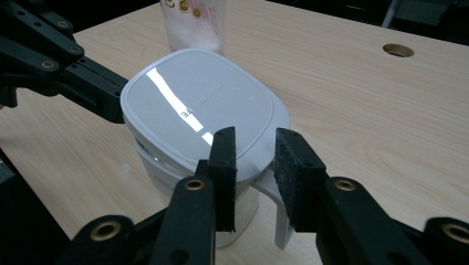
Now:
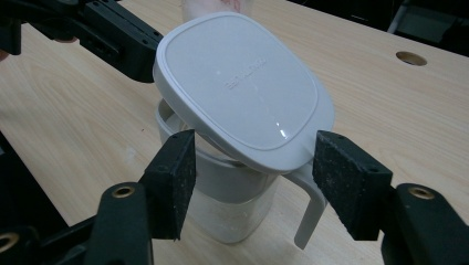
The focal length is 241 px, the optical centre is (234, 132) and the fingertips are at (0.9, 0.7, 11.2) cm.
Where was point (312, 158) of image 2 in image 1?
[271, 162]
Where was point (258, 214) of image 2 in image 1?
[240, 219]
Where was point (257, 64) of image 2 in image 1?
[212, 91]
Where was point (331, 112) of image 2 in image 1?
[287, 119]
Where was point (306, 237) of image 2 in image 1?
[284, 238]
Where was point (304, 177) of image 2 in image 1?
[267, 185]
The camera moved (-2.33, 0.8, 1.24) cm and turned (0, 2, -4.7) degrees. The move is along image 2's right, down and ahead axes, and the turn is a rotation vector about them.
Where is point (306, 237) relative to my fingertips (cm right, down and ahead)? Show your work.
Match in image 1: (284, 238)
Lens distortion: small
Without the rotation = (284, 238) rotated by (0, -2, 4.7) degrees = (267, 241)
Parallax in x = 267 - 306 = -39 px
Pixels from centre = 267 - 234 = 33 px
Depth = (focal length * move right - pixels from centre * move ahead) / parallax = (241 * (-2.33) - 33 * 1.24) / (-39) = (-561.53 - 40.92) / (-39) = -602.45 / (-39) = 15.4 cm
Right of the camera ≈ 4.7 cm
Down from the camera ≈ 6.9 cm
Offset = (right, down, depth) - fingertips = (4.7, 6.9, 15.4) - (0.9, 0.7, 11.2) = (3.8, 6.2, 4.2) cm
Between the fingers? no
